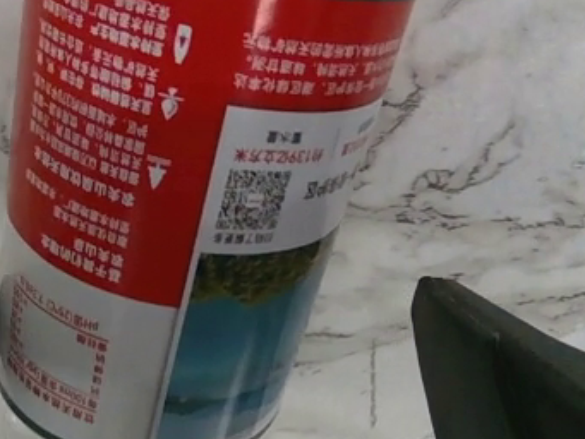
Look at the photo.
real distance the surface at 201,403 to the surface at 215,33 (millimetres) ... 66
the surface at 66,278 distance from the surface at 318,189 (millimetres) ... 43
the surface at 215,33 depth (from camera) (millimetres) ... 97
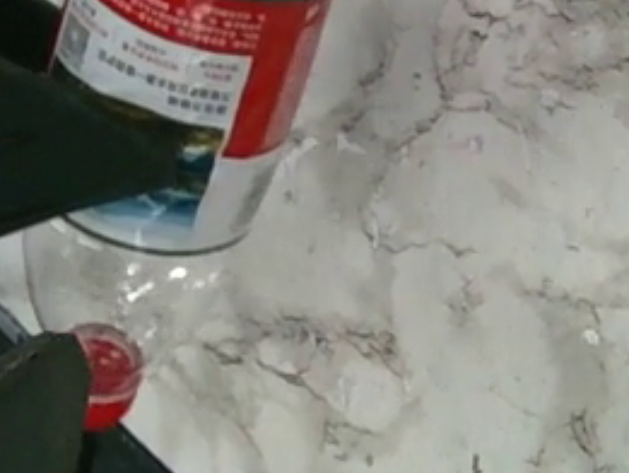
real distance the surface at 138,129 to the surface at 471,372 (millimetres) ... 140
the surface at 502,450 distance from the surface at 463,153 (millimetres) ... 98
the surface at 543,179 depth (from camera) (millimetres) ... 321
